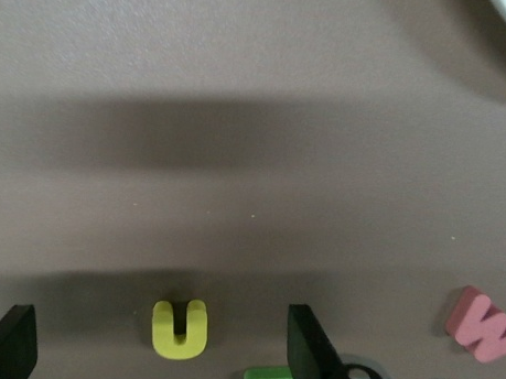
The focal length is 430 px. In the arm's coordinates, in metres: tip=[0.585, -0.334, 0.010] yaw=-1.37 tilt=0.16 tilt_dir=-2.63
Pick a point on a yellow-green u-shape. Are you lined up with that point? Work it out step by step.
Yellow-green u-shape: pixel (172, 346)
Where the gripper would land: (163, 286)
Error right in the image ≈ 0.003 m
Error up in the image ≈ -0.024 m
Image right, in the arm's axes = (cos(yaw), sin(yaw)) = (cos(-1.37), sin(-1.37)) = (0.199, -0.980)
Image up, in the arm's axes = (-sin(yaw), cos(yaw)) = (0.980, 0.199)
Move = error right × image right + error up × image up = 0.003 × (0.199, -0.980) + (-0.024) × (0.980, 0.199) = (-0.023, -0.008) m
New position = tip + move = (0.585, -0.334) + (-0.023, -0.008) = (0.562, -0.342) m
Distance to move = √((-0.023)² + (-0.008)²) = 0.024 m
Lined up (within 0.02 m)? 0.024 ≥ 0.02, so no
